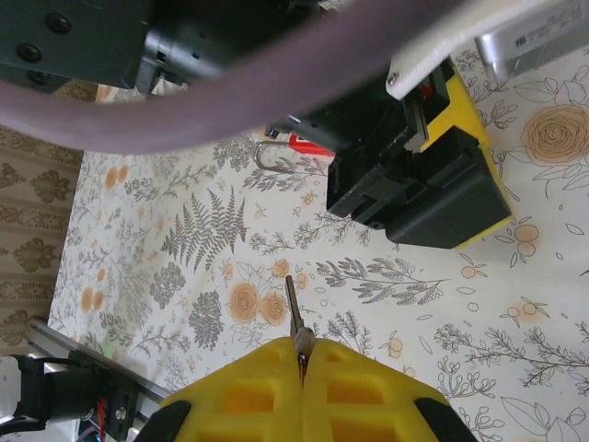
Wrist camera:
When you look at this picture and think about how far things are from the camera, which would you say is nearer, the spot at pixel column 561, row 53 or the spot at pixel column 564, row 182?
1) the spot at pixel column 561, row 53
2) the spot at pixel column 564, row 182
-> 1
When you look at this picture and think about how far things are from the camera, which would you say is nearer, the spot at pixel column 98, row 243 or the spot at pixel column 300, row 427?
1) the spot at pixel column 300, row 427
2) the spot at pixel column 98, row 243
-> 1
When you look at this picture and think about how far things are from the camera, which would you say is nearer, the spot at pixel column 208, row 386 or the spot at pixel column 81, row 307?
1) the spot at pixel column 208, row 386
2) the spot at pixel column 81, row 307
-> 1
the depth at the spot at pixel column 371, row 128?
1) 0.077 m
2) 0.036 m
3) 0.165 m
4) 0.017 m
-> 3
Measure the straight-line distance from the spot at pixel column 208, row 386 to the spot at pixel column 81, row 307.
1) 0.624 m
2) 0.401 m
3) 0.970 m
4) 1.509 m
-> 1
Find the distance between the spot at pixel column 561, row 53 and the spot at pixel column 371, row 128.
1) 0.025 m
2) 0.073 m
3) 0.126 m
4) 0.043 m
-> 2
